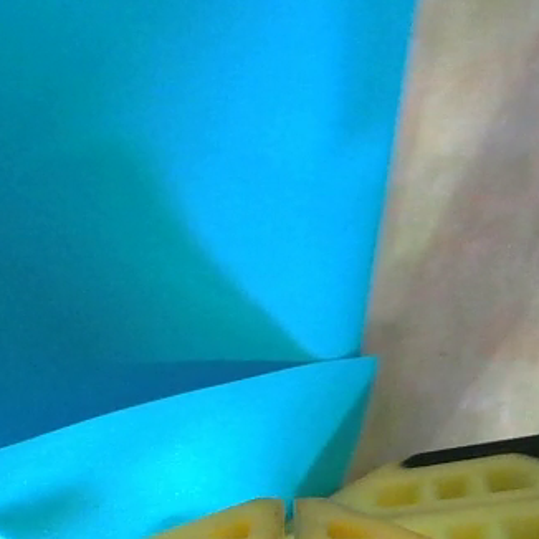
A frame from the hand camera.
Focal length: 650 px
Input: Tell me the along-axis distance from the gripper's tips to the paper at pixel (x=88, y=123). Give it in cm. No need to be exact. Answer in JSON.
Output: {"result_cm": 2}
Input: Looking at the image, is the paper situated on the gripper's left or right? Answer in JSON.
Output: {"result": "left"}
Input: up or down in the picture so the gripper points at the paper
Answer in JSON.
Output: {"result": "up"}
